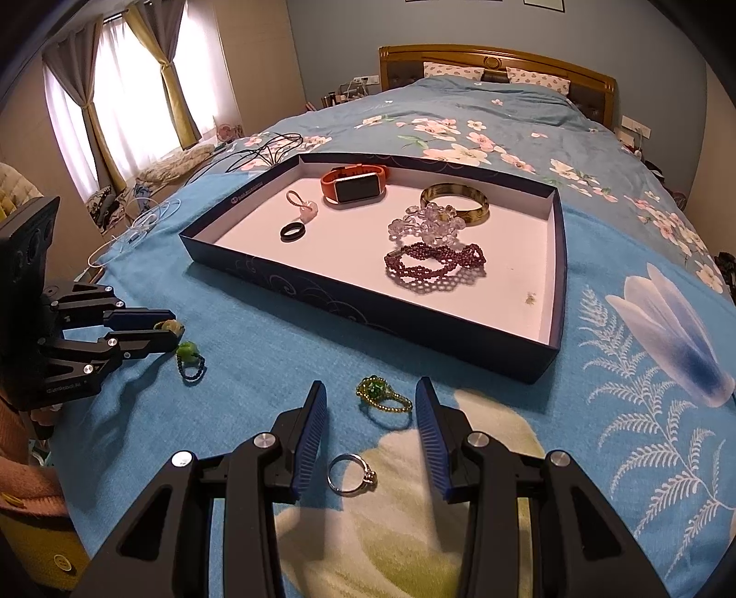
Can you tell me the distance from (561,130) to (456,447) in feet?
4.443

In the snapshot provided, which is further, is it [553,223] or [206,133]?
[206,133]

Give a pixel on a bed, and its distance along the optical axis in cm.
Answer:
(483, 123), 68.3 cm

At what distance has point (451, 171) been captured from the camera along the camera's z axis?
238 mm

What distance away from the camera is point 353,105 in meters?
1.133

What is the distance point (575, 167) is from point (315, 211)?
76.6 centimetres

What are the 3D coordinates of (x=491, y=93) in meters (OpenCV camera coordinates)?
(0.716, -1.330, 1.157)

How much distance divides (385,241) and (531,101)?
5.608ft

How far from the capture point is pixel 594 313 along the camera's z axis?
142 millimetres

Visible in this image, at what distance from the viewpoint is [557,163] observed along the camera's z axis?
1.835 ft

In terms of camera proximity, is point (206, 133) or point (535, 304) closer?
point (535, 304)

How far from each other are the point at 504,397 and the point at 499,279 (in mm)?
83

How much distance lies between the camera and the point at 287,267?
153 millimetres

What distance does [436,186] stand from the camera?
242 millimetres

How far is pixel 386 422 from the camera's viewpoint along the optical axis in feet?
0.403

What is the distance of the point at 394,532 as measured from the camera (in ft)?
0.295

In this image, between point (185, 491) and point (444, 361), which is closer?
point (185, 491)

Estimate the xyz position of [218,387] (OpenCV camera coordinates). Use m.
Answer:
(-0.088, 0.040, 0.144)
